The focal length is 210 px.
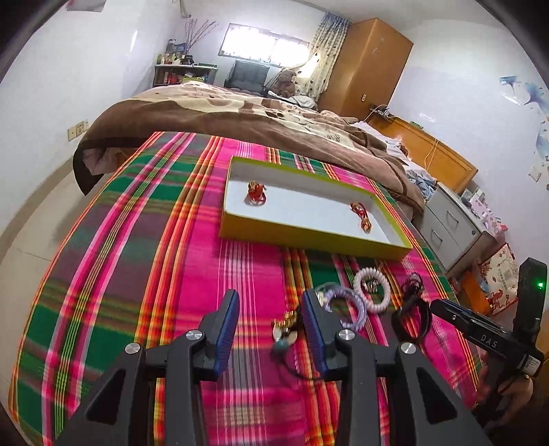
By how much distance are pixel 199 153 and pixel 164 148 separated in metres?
0.068

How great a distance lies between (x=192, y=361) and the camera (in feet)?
0.207

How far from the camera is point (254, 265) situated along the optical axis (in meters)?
0.209

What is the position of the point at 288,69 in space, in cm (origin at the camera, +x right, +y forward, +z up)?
(20.8, 208.6, 222.2)

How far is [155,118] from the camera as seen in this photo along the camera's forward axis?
0.579 m

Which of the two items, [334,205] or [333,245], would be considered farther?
[334,205]

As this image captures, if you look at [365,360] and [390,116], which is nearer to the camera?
[365,360]

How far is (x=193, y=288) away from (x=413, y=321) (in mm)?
261

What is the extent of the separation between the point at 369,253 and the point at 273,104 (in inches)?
54.80

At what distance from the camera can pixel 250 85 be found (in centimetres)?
211.9

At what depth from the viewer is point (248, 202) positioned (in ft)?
0.912

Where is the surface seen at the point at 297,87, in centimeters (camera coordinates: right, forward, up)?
(34.7, 230.7, 207.1)

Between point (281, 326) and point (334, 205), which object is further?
point (334, 205)

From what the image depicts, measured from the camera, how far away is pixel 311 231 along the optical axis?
0.730ft

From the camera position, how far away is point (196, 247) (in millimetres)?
201

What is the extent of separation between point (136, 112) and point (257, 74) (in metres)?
2.298

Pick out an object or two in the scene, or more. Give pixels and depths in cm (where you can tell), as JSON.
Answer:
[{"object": "purple coil bracelet", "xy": [343, 305]}, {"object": "plaid cloth", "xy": [137, 274], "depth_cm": 15.7}, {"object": "white coil bracelet", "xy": [372, 288]}, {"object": "brown blanket", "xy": [240, 116], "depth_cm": 76.9}, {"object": "black band", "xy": [411, 319]}, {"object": "shallow yellow-green box", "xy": [308, 236], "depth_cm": 23.0}]

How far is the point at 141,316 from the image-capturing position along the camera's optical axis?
0.134 metres
